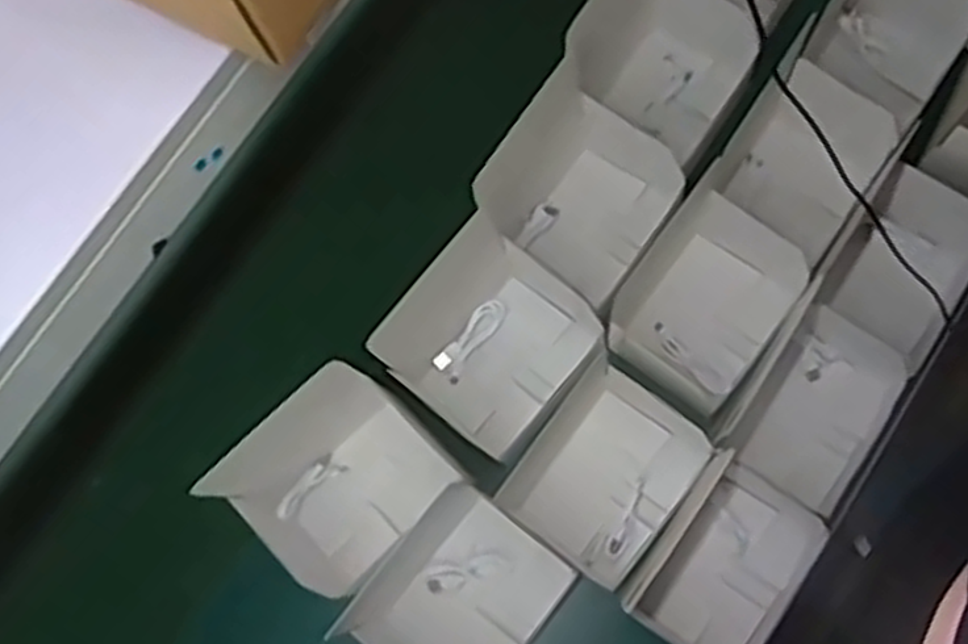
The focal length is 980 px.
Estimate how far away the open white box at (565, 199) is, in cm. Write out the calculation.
Opposite edges: (509, 129), (648, 242)
Actual size ≈ 16.2 cm
Size in the image = √((648 - 509)² + (242 - 129)²) = 179 px
Distance = focal length · actual size / size in the image = 980 · 16.2 / 179 = 88.7 cm
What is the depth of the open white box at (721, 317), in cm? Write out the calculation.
Opposite edges: (765, 224), (651, 381)
Actual size ≈ 16.9 cm
Size in the image = √((765 - 651)² + (381 - 224)²) = 194 px
Distance = focal length · actual size / size in the image = 980 · 16.9 / 194 = 85.4 cm
